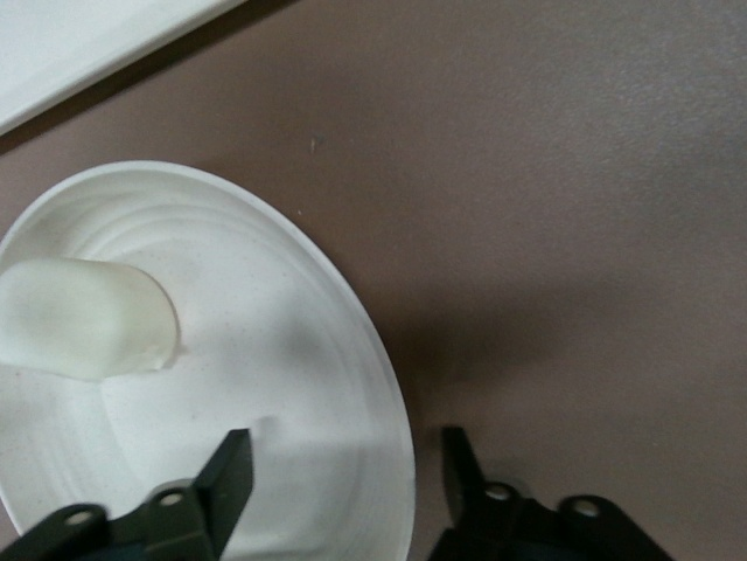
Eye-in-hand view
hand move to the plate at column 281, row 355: left: 24 millimeters, up: 32 millimeters, forward: 8 millimeters
